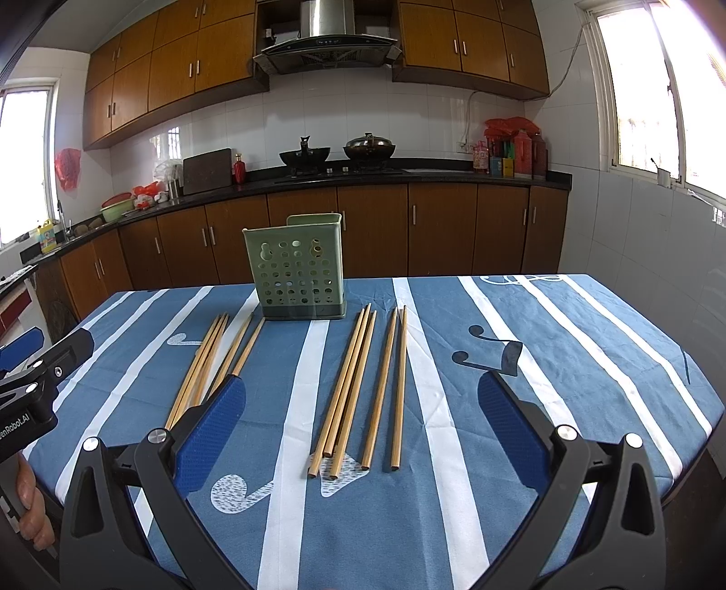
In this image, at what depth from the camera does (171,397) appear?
0.859ft

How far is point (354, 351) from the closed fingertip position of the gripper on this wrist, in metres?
0.212

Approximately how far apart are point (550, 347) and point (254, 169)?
2.091 meters

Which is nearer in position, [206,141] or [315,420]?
[315,420]

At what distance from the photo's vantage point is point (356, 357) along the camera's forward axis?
0.329m

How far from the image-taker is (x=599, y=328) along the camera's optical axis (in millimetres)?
344

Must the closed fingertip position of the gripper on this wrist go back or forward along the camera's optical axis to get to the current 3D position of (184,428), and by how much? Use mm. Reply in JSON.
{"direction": "back", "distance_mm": 62}

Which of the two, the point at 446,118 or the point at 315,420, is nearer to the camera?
the point at 315,420

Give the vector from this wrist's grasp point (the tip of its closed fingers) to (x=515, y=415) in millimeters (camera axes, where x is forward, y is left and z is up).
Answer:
(-52, -49, -3)

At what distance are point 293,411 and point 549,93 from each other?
240.9 cm

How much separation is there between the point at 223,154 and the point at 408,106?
4.620 feet

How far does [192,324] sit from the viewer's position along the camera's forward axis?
1.350ft

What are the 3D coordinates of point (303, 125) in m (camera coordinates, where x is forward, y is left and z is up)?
(1.715, 0.424, 1.218)

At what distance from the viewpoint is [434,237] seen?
5.146ft

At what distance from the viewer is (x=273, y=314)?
0.418m

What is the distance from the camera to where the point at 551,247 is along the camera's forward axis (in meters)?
1.634

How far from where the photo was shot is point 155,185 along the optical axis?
167.5cm

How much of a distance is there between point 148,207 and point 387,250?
1.858 m

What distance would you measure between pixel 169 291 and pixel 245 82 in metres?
1.563

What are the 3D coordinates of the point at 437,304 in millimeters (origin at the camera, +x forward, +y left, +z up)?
(448, -121, -15)

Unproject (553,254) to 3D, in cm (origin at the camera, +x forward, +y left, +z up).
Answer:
(165.8, -136.7, 29.0)

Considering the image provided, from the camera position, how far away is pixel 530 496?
0.505ft

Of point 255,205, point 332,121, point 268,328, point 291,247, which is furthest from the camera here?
point 332,121

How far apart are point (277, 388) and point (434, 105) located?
216.4 cm

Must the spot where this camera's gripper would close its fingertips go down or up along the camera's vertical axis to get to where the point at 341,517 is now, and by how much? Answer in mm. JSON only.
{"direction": "down", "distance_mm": 130}

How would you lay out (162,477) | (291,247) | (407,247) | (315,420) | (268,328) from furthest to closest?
1. (407,247)
2. (268,328)
3. (291,247)
4. (315,420)
5. (162,477)

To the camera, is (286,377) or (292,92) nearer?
(286,377)
